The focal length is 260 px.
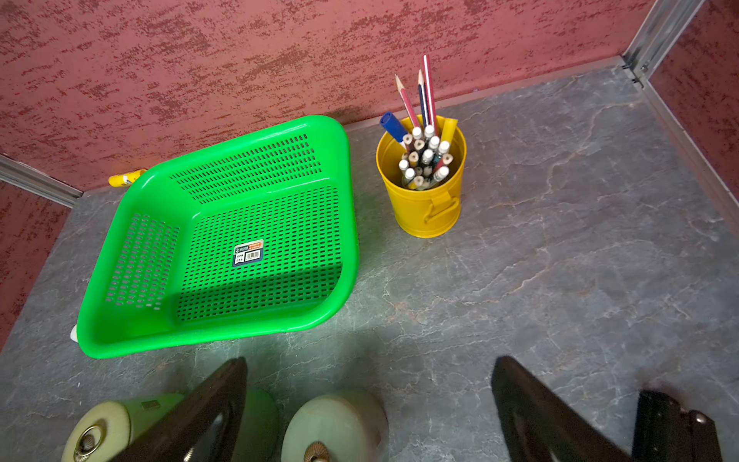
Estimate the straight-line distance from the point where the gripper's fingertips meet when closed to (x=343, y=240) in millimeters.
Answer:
185

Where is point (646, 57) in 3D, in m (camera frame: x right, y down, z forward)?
(0.417, -0.233, 0.382)

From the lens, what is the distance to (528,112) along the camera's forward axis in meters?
0.39

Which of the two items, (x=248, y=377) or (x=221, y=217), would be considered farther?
(x=221, y=217)

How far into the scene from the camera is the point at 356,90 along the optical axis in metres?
0.45

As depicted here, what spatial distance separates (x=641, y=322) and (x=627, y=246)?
0.08 m

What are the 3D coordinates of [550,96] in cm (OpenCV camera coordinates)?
(27.7, -18.1, 38.7)

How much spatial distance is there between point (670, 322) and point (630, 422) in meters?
0.10

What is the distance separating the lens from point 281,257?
398mm

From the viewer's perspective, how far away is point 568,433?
0.06 metres

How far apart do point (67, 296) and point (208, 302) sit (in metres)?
0.35

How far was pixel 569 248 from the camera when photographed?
0.30 metres

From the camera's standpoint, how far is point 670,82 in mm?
376

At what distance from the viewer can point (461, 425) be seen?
265 millimetres

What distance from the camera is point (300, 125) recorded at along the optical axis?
366 mm

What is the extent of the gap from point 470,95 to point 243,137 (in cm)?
37.6

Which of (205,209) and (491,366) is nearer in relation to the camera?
(491,366)

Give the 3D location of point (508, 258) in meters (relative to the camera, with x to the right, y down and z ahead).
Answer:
(0.175, 0.036, 0.316)

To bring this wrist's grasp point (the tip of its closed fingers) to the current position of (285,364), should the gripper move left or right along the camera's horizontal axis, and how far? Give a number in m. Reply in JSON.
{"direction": "left", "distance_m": 0.103}

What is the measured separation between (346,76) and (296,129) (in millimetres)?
133

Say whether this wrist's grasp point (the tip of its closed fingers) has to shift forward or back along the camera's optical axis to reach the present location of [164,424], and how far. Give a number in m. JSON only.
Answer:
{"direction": "back", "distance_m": 0.030}

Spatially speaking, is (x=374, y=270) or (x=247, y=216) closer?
(x=374, y=270)

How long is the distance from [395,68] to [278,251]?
12.95 inches

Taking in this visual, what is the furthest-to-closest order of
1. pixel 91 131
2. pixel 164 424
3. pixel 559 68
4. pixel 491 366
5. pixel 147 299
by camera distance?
1. pixel 91 131
2. pixel 559 68
3. pixel 147 299
4. pixel 491 366
5. pixel 164 424

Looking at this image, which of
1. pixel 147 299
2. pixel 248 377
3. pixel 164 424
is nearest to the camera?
pixel 164 424

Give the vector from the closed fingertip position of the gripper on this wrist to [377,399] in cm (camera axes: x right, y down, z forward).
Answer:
(1.4, 13.2, 19.9)

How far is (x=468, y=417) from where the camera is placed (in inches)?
10.48
